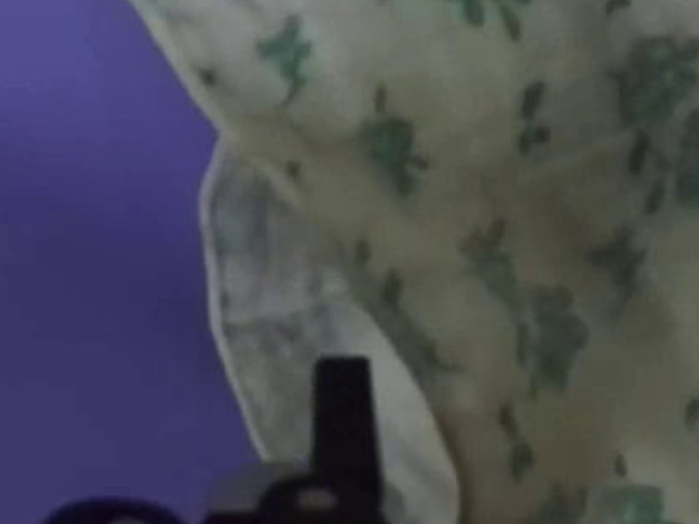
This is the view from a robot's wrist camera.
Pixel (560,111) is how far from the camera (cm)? around 17.4 cm
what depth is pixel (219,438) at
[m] around 0.230 m
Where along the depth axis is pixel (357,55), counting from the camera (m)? around 0.161 m
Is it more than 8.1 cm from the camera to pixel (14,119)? yep
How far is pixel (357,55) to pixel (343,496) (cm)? around 6.1 cm
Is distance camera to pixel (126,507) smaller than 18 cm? yep
